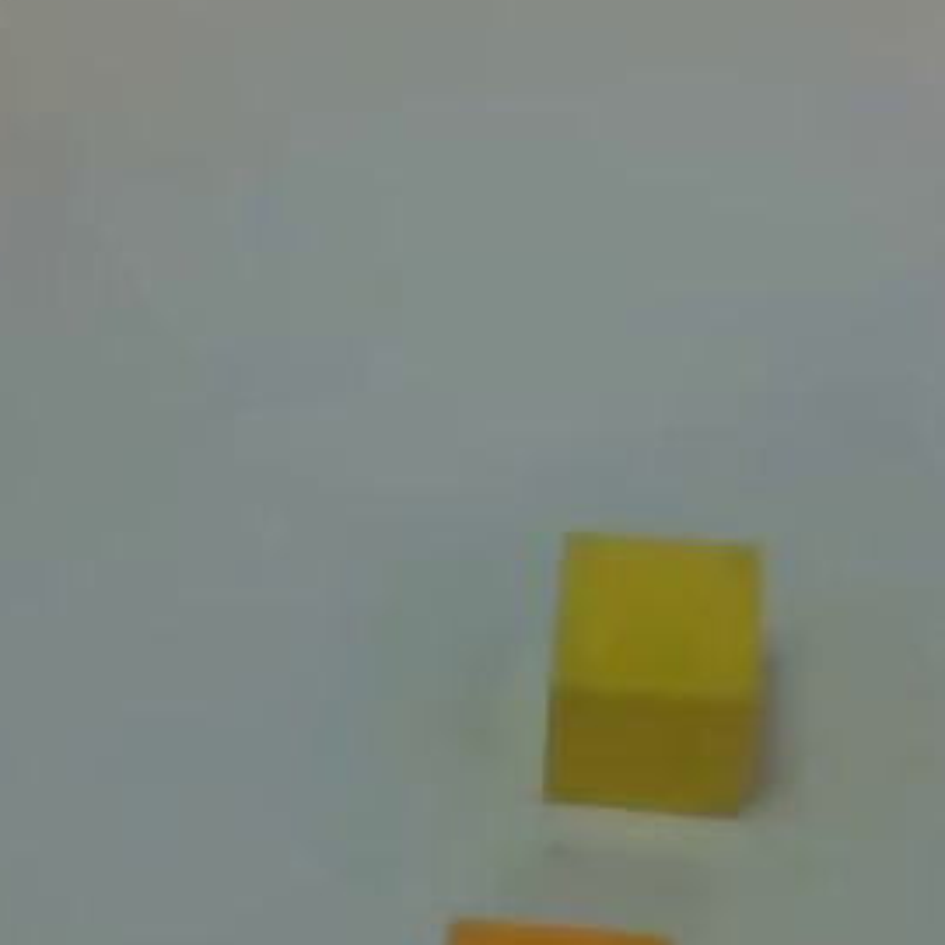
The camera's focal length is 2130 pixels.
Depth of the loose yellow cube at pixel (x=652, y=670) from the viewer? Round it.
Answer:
Approx. 41 cm.
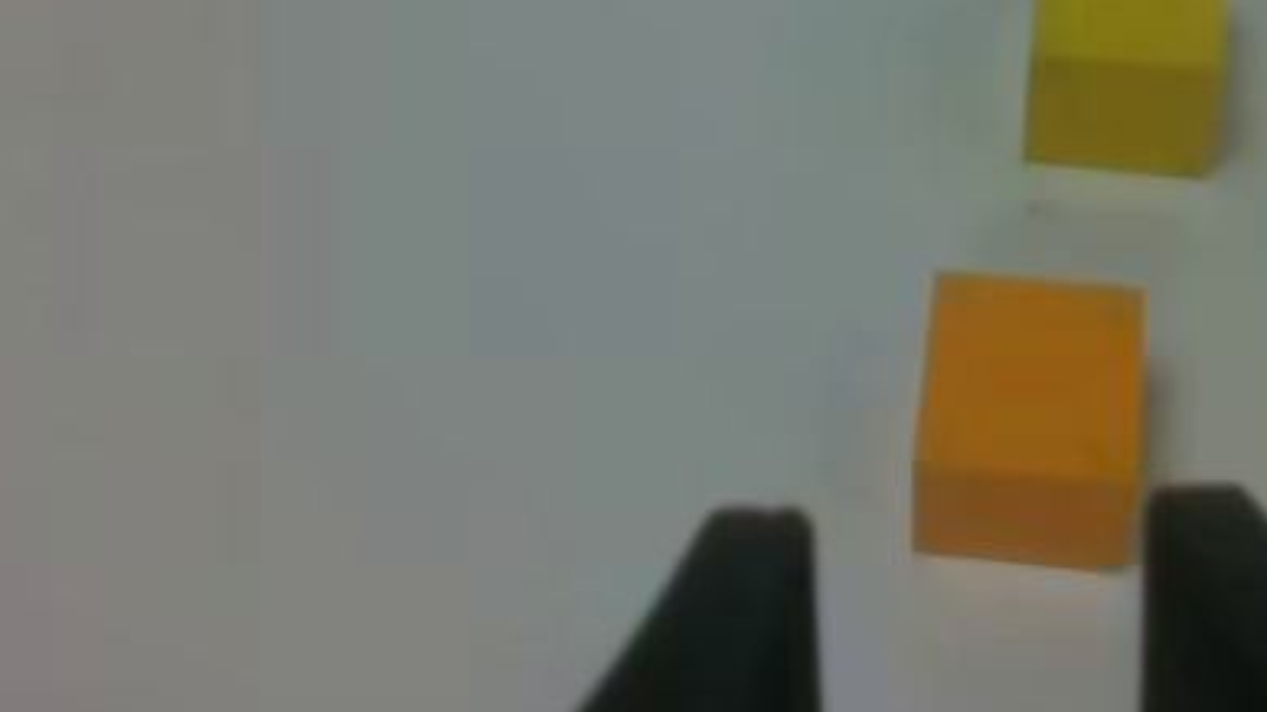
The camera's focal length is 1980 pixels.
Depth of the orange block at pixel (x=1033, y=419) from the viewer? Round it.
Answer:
Approx. 36 cm.
